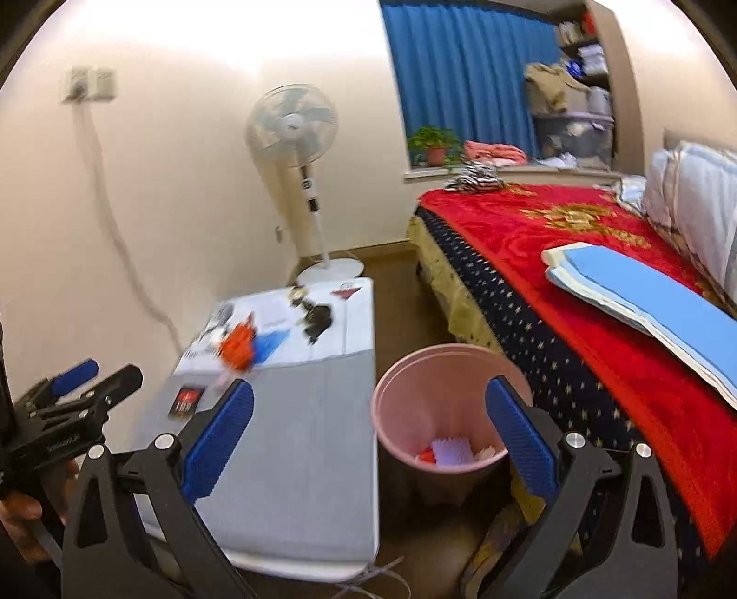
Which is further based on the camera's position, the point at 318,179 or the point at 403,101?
the point at 403,101

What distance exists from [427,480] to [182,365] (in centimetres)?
58.2

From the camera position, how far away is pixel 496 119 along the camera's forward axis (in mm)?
1896

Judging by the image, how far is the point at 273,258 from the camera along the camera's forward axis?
137.1cm

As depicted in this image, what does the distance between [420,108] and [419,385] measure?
223.2 cm

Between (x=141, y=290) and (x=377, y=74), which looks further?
(x=377, y=74)

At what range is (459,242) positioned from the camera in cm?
67.5

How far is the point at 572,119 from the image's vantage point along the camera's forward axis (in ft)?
4.671

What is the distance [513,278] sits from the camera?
437 mm

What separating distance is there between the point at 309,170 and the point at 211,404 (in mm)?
1278

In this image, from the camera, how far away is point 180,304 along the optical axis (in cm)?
63.6

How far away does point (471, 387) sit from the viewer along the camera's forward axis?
1.646 feet

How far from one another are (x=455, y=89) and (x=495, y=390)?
2.575 m

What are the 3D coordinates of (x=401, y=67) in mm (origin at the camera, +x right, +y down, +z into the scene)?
(267, -1873, 1730)

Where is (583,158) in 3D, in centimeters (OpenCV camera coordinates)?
(166.2, -110.2, 153.7)

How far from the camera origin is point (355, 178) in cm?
161.2

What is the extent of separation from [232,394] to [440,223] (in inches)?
33.21

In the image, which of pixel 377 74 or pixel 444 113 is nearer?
pixel 377 74

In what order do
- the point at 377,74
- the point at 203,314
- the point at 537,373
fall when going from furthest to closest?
the point at 377,74 → the point at 203,314 → the point at 537,373

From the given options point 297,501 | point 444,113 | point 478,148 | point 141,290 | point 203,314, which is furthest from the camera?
point 444,113

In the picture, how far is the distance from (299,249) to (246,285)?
0.811 meters

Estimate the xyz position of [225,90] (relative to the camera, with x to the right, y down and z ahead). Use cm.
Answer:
(-62.5, -91.8, 88.4)

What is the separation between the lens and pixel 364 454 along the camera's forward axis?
335 millimetres
